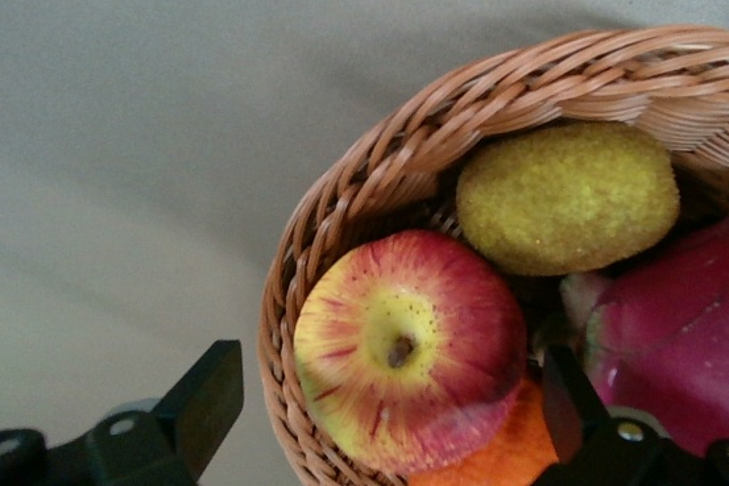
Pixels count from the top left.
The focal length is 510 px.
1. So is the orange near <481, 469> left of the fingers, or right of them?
For the orange near <481, 469>, it's right.
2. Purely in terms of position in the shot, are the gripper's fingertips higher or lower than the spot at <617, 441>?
In the shot, the gripper's fingertips appear higher than the spot at <617, 441>.
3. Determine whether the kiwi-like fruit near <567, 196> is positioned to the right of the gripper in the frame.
yes
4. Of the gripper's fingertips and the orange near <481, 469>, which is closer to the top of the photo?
The gripper's fingertips are nearer the top of the photo than the orange near <481, 469>.
